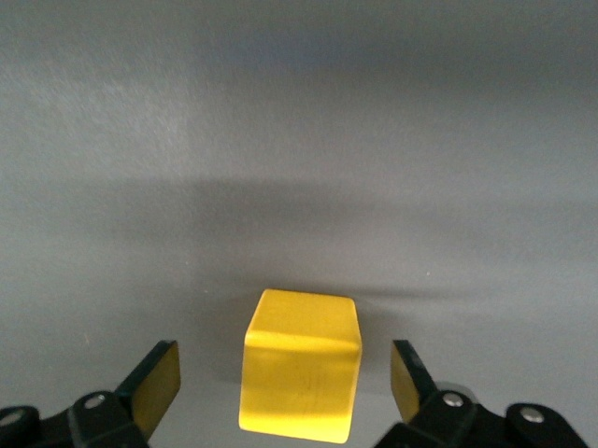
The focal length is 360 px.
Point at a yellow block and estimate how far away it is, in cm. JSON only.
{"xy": [302, 355], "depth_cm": 15.1}
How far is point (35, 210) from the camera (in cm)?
19.7
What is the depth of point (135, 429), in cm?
8.6
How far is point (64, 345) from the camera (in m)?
0.213
